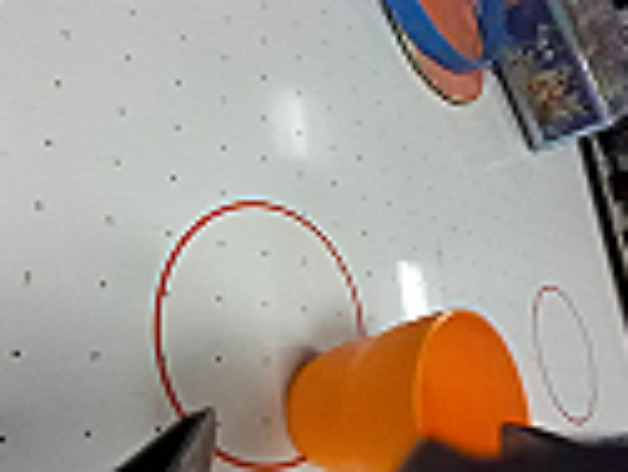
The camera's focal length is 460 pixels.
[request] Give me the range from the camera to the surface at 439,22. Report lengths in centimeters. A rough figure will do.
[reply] approx. 42 centimeters
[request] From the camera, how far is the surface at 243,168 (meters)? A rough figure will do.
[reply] approx. 0.22 meters
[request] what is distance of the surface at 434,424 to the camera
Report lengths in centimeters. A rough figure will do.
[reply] approx. 21 centimeters
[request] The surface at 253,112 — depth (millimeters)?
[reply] approx. 235 millimeters
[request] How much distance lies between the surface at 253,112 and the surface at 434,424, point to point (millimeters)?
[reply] approx. 173 millimeters
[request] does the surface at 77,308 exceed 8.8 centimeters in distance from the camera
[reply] yep
